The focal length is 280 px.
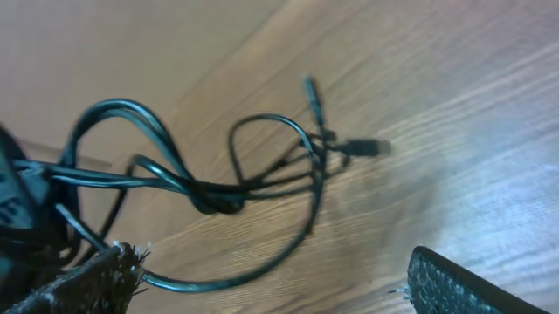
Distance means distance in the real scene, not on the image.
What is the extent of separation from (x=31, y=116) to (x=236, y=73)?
0.61 m

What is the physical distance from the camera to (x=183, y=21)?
23.35 inches

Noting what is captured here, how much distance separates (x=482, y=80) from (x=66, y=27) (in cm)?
72.8

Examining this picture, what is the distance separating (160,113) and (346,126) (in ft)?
2.05

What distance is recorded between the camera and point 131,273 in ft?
0.29

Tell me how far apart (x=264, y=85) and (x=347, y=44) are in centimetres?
17.6

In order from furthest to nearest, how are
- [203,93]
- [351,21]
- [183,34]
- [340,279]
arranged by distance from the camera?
[203,93]
[183,34]
[351,21]
[340,279]

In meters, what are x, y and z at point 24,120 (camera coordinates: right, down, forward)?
(-0.712, -0.097, 0.790)

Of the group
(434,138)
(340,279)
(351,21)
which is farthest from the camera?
(351,21)

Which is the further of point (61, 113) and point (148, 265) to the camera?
point (61, 113)

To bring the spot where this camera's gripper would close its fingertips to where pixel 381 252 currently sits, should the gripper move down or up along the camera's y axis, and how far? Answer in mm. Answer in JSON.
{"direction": "down", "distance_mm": 72}

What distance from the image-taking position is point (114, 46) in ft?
2.05

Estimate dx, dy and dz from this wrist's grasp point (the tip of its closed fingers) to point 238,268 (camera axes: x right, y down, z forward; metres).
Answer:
(-0.061, 0.144, 0.352)

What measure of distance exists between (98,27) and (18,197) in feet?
1.93

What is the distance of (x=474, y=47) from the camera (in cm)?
30.6

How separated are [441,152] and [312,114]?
0.19 metres

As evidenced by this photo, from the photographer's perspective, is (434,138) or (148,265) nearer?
(434,138)

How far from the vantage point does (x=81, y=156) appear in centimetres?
98.2

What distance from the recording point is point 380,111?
1.181 feet

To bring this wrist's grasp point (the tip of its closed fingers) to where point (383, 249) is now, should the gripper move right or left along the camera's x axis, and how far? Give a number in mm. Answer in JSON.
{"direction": "right", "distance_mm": 117}

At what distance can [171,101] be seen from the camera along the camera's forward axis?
0.79m

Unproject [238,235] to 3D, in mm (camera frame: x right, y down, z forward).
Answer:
(-65, 132, 469)

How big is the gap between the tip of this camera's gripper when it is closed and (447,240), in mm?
246

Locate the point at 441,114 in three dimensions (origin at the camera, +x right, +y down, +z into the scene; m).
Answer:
(0.180, -0.045, 0.309)

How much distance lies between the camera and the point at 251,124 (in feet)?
1.74

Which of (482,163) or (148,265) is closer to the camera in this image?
(482,163)

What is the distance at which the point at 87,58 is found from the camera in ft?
2.11
